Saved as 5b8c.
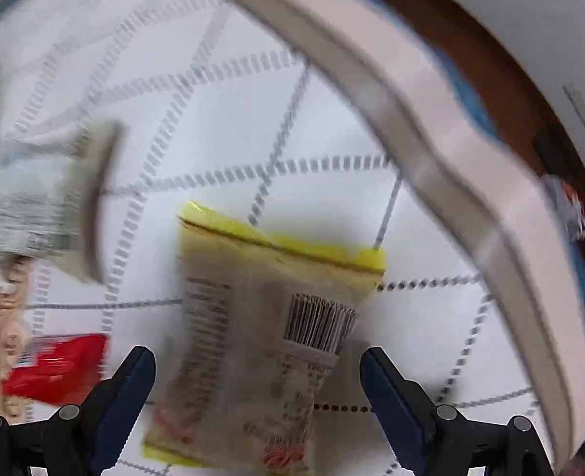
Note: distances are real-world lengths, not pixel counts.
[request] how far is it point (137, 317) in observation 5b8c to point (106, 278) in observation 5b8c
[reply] 23 mm
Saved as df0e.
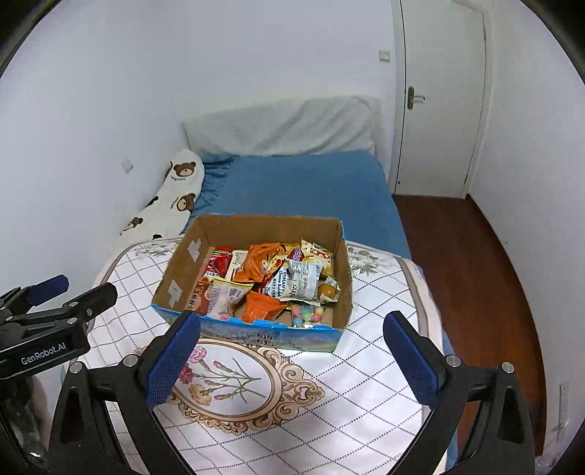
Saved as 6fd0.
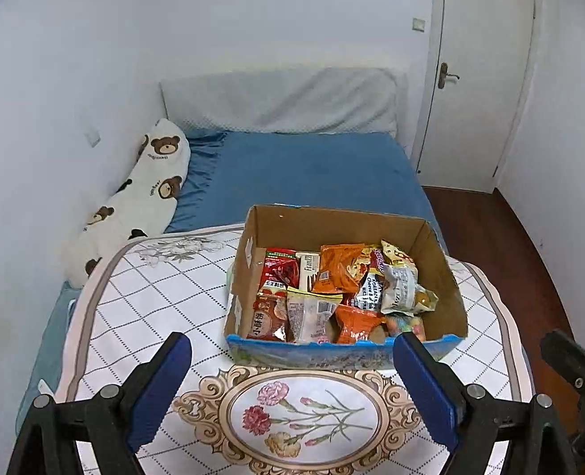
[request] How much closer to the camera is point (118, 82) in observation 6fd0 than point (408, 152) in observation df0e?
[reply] 479 mm
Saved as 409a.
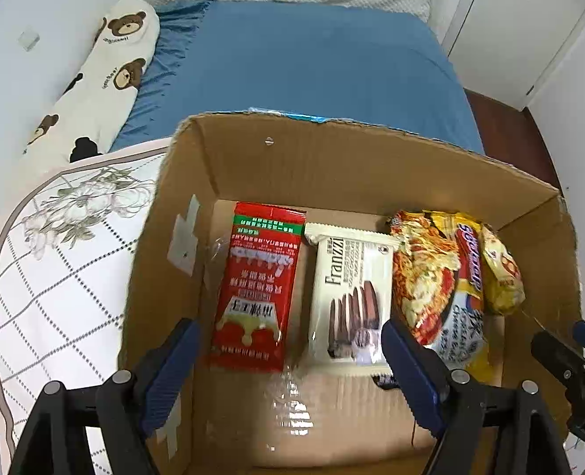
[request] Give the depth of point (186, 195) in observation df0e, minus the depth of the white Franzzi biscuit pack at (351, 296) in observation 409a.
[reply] 1051 mm
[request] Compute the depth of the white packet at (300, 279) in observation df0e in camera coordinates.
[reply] 380 mm
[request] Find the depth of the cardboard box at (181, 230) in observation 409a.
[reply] 150 mm
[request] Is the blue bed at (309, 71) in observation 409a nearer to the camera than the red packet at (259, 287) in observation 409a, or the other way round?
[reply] the red packet
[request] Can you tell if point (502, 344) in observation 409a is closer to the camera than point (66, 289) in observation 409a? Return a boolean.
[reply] false
